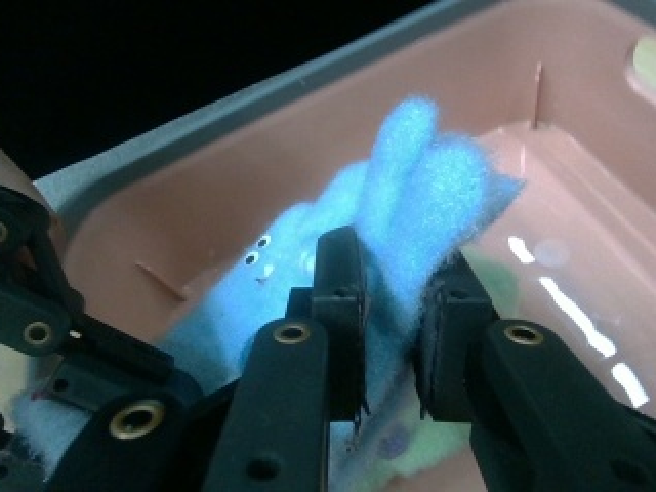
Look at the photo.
**What's the range from the camera to the spot at pixel (632, 380)?
A: 122 mm B: 176 mm**
B: 176 mm

**What's the range from the camera to the spot at pixel (654, 335)?
A: 182 mm B: 107 mm**
A: 182 mm

**What's the range from the camera to the spot at pixel (218, 419)?
A: 63 mm B: 108 mm**
A: 63 mm

**What's the range from the camera to the spot at pixel (503, 320)?
A: 75 mm B: 50 mm**
A: 75 mm

